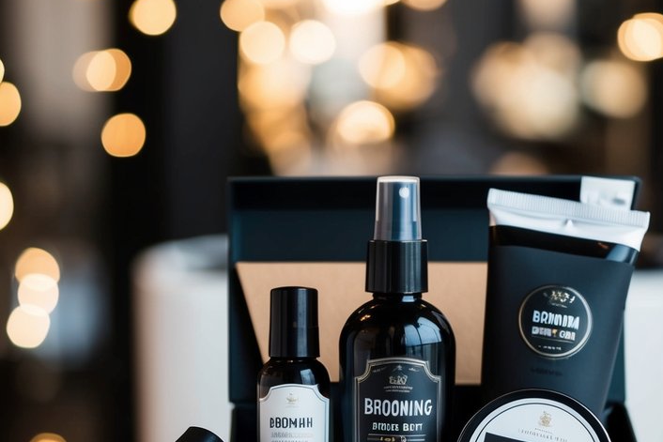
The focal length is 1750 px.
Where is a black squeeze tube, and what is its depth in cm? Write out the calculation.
Location: (532, 288)
Opposite edges: (548, 388), (560, 236)
Apparent size = sqrt((560 - 548)^2 + (388 - 236)^2) = 152 px
Real size: about 7.8 cm
Depth = focal length * real size / apparent size = 1750 * 7.8 / 152 = 89.8 cm
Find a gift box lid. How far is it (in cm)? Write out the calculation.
Location: (344, 243)
Opposite edges: (231, 270), (635, 202)
Apparent size = sqrt((635 - 231)^2 + (270 - 202)^2) = 410 px
Real size: about 24.2 cm
Depth = focal length * real size / apparent size = 1750 * 24.2 / 410 = 103.3 cm
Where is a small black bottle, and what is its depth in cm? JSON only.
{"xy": [397, 375], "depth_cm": 83.0}
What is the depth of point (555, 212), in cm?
89.8
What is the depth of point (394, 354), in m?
0.831
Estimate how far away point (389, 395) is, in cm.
83.3
